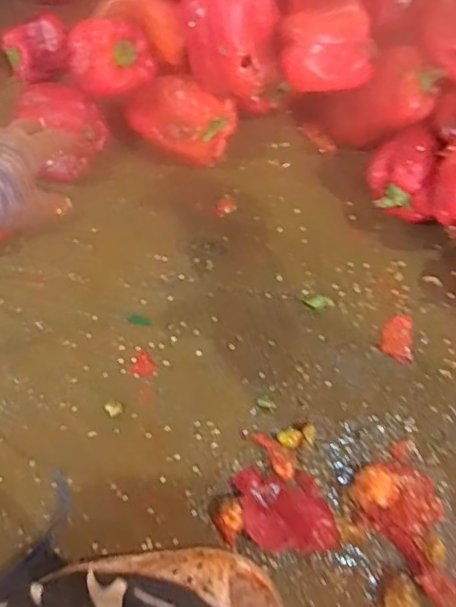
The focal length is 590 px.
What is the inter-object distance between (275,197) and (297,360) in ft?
0.621

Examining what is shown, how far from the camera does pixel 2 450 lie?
0.627m

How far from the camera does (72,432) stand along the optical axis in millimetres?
625

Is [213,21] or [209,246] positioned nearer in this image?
[213,21]

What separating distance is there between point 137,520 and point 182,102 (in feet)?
1.433

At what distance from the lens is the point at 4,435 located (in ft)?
2.067

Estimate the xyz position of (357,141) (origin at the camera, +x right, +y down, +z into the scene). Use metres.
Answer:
(0.144, -0.180, 0.649)

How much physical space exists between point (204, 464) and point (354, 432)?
156mm

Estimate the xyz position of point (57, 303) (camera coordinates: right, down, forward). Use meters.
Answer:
(-0.187, -0.001, 0.653)

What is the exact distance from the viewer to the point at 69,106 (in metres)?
0.650

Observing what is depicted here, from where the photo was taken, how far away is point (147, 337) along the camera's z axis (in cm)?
64.4

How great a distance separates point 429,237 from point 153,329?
0.324 metres

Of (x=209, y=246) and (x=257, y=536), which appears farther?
(x=209, y=246)

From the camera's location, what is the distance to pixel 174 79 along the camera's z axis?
642 mm

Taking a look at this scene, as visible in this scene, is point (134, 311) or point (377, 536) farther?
point (134, 311)

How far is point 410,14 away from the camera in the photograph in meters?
0.616

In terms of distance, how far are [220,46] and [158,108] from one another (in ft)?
0.350

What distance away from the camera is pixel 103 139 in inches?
26.97

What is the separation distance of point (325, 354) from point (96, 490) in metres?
0.273

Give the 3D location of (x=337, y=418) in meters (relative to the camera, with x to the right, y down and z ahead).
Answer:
(0.112, 0.117, 0.609)

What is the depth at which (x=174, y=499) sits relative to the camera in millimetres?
604
